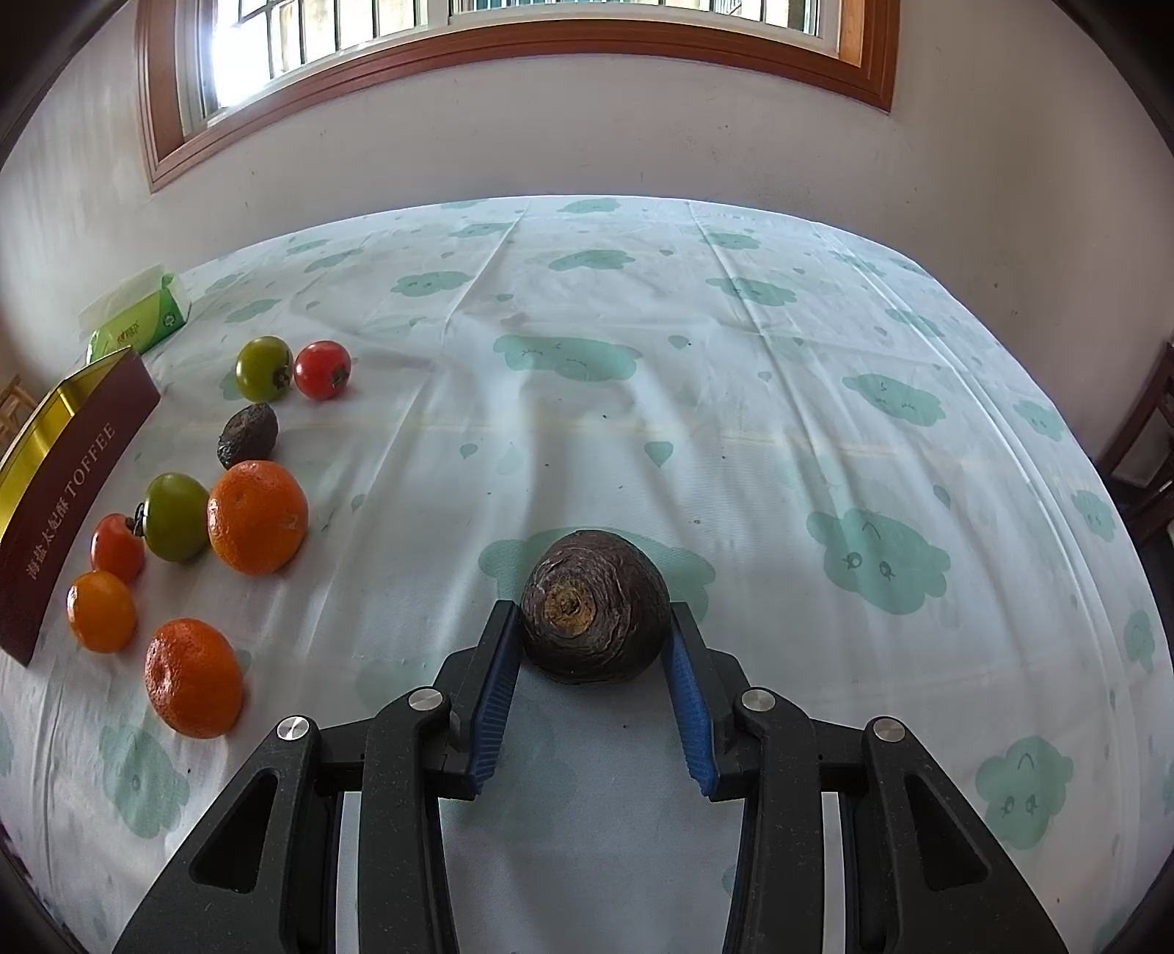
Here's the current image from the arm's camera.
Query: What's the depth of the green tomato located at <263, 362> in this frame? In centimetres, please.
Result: 18.4cm.
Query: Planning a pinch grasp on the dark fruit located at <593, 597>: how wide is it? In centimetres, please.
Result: 3.7cm.
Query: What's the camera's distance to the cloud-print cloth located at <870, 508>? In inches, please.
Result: 6.2in.
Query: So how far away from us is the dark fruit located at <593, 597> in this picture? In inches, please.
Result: 4.2in.
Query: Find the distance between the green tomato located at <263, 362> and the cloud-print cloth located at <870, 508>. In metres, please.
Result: 0.295m.
